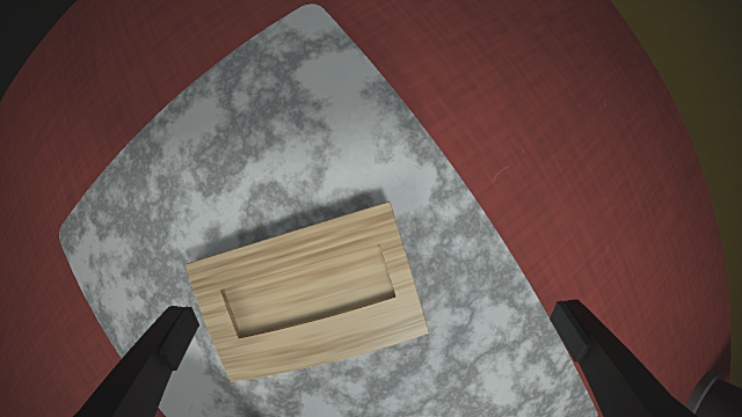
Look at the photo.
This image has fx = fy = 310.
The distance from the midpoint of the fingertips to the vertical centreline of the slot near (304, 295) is 0.04 m.
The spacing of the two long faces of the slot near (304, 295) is 0.03 m.
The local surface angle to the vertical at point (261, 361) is 90 deg.
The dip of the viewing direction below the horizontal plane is 87 deg.
